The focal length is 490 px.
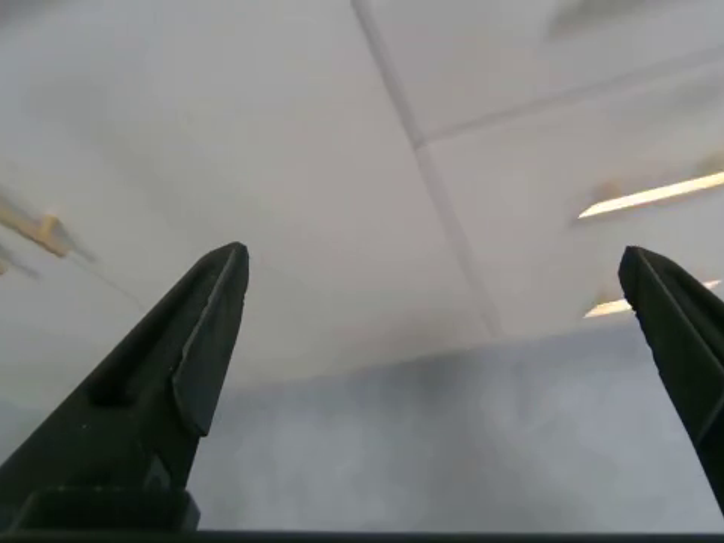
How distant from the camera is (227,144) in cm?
43.3

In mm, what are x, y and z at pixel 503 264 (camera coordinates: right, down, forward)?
(175, -8, 596)

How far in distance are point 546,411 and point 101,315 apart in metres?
0.674

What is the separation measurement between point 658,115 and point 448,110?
19.1cm

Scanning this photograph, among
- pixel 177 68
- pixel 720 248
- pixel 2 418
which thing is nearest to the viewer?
pixel 177 68

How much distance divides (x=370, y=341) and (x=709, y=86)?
0.526 metres

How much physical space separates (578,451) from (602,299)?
24.8 cm

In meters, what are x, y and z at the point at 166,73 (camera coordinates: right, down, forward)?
(-0.144, -0.148, 0.378)

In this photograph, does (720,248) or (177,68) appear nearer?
(177,68)

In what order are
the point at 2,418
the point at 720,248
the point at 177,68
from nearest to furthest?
the point at 177,68, the point at 720,248, the point at 2,418

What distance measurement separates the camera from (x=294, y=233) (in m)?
0.535

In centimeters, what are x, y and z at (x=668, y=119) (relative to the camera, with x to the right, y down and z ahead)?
(27.7, -13.7, 42.0)

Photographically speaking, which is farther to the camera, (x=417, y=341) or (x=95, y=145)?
(x=417, y=341)

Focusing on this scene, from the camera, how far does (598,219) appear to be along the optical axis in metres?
0.530

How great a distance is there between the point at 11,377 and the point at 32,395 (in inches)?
3.00

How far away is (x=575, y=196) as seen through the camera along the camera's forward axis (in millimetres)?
500

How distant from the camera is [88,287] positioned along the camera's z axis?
2.027 ft

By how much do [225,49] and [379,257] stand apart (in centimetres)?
28.2

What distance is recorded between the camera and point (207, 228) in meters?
0.526

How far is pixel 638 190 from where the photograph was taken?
494mm

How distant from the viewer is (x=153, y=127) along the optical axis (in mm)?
420

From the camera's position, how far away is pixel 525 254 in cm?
58.0
